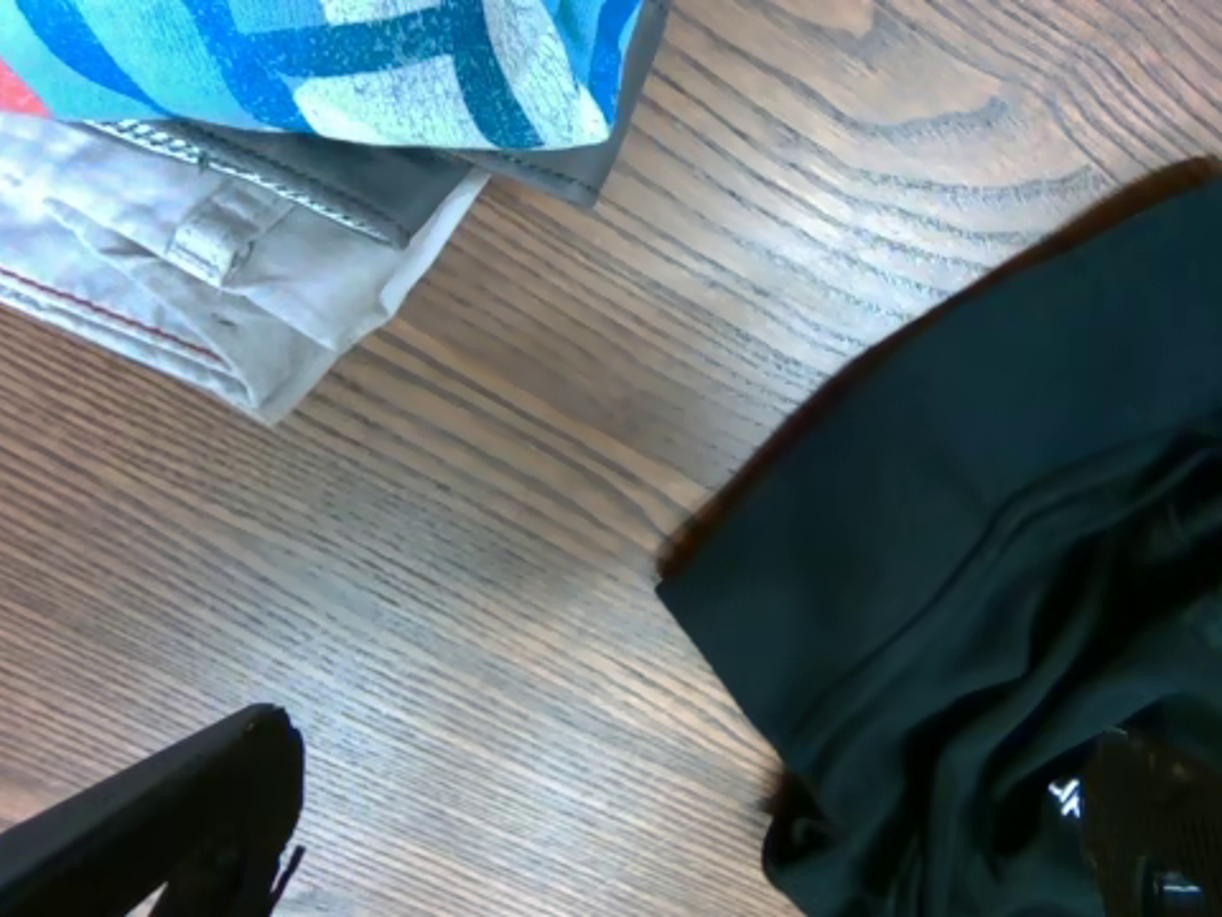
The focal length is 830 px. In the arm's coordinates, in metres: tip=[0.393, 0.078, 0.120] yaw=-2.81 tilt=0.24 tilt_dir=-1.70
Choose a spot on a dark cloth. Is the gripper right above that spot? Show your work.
Dark cloth: pixel (1116, 520)
Going straight down, the gripper lands at: (642, 474)
Offset right in the picture ≈ 0.125 m
Offset up in the picture ≈ -0.011 m
Picture right, in the arm's axes = (cos(yaw), sin(yaw)) = (cos(-2.81), sin(-2.81)) = (-0.946, -0.326)
Picture up, in the arm's axes = (-sin(yaw), cos(yaw)) = (0.326, -0.946)
Move = offset right * picture right + offset up * picture up = 0.125 * (-0.946, -0.326) + (-0.011) * (0.326, -0.946) = (-0.122, -0.030) m
Goal = tip + move = (0.393, 0.078) + (-0.122, -0.030) = (0.271, 0.048) m
Length of the move = sqrt((-0.122)^2 + (-0.030)^2) = 0.126 m
Lined up (within 0.02 m)? 0.126 >= 0.02, so no
